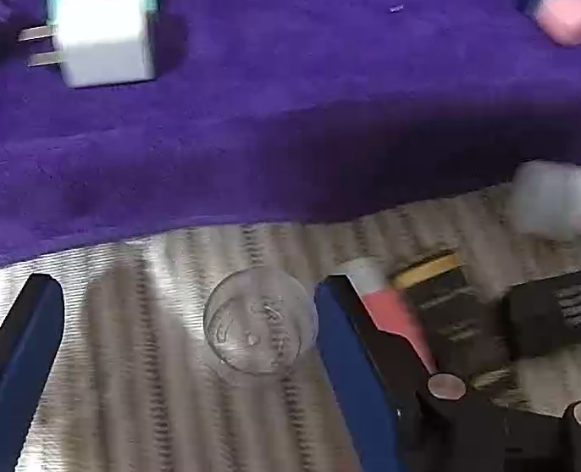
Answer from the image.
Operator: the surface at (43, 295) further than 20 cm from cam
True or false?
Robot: False.
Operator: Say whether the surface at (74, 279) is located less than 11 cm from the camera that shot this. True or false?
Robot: False.
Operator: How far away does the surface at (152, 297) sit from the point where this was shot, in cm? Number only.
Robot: 13.8
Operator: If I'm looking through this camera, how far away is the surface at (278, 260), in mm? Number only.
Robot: 147
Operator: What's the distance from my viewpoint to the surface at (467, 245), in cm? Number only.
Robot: 15.5
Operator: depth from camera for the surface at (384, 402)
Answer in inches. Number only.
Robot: 3.2
